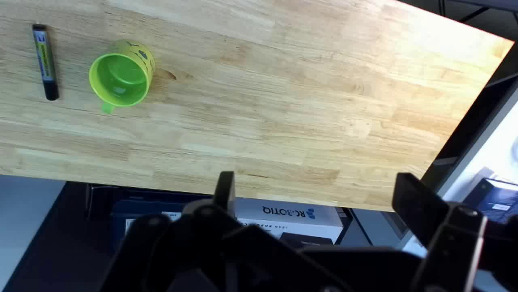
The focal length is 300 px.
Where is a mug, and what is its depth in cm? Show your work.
Pixel: (121, 81)
Endpoints: (94, 93), (154, 60)
Size in the image = sqrt((154 - 94)**2 + (93 - 60)**2) = 68 px
Real size ~ 11.4 cm
Distance from the camera = focal length * real size / size in the image = 300 * 11.4 / 68 = 50.3 cm
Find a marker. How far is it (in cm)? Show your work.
Pixel: (45, 61)
Endpoints: (38, 24), (54, 100)
Size in the image = sqrt((54 - 38)**2 + (100 - 24)**2) = 78 px
Real size ~ 12.9 cm
Distance from the camera = focal length * real size / size in the image = 300 * 12.9 / 78 = 49.6 cm
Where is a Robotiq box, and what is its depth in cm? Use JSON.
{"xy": [287, 213], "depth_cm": 110.0}
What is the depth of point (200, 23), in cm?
52.6
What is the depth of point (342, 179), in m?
0.800
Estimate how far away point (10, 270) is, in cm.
106.9
